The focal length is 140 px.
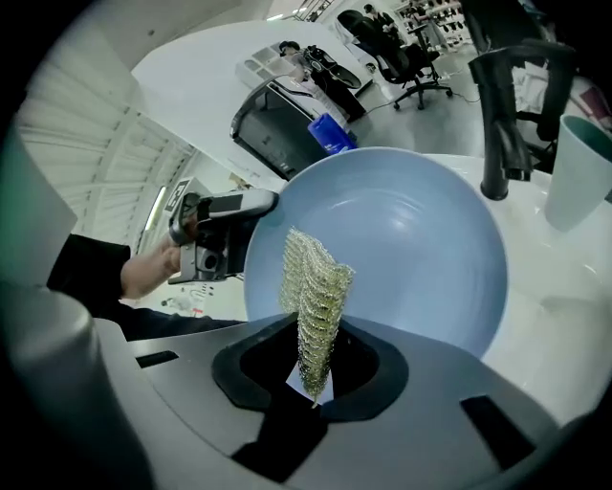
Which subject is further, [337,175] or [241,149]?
[241,149]

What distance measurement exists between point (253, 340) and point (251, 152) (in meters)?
1.601

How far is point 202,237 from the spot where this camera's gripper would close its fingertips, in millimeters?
163

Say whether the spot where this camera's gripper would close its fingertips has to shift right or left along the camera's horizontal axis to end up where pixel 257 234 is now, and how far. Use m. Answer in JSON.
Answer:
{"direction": "left", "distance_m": 0.056}

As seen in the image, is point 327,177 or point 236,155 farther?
point 236,155

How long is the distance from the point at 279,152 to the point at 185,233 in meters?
1.269

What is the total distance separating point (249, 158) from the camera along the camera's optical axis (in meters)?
1.294

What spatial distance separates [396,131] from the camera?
3.452 feet

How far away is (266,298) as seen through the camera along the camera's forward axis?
0.163 metres

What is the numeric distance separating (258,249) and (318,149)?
127.0 centimetres

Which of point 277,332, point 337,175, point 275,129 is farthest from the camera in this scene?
point 275,129

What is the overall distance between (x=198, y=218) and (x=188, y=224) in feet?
0.053

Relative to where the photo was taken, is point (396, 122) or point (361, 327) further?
point (396, 122)

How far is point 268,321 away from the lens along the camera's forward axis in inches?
3.27

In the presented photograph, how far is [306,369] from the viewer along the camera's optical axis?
7.9 centimetres

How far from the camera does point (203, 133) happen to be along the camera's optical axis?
3.409ft

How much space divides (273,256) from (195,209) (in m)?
0.122

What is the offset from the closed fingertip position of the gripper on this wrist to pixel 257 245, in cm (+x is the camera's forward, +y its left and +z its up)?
(5.4, 5.7, 5.1)

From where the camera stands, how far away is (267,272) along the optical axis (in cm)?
16.4

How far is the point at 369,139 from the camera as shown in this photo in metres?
1.286

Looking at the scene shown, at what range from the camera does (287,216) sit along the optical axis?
157mm

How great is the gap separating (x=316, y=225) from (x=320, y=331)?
0.114m

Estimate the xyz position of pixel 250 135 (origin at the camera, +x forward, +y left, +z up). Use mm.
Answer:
(1021, 545, 940)

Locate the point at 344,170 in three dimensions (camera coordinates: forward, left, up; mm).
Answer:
(132, -31, 72)

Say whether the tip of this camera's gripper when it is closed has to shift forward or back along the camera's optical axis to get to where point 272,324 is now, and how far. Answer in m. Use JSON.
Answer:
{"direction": "back", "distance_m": 0.028}

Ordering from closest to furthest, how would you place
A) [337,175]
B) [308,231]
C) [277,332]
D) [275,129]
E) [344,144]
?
[277,332]
[337,175]
[308,231]
[344,144]
[275,129]

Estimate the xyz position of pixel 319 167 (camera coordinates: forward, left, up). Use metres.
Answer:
(0.133, -0.007, 0.076)
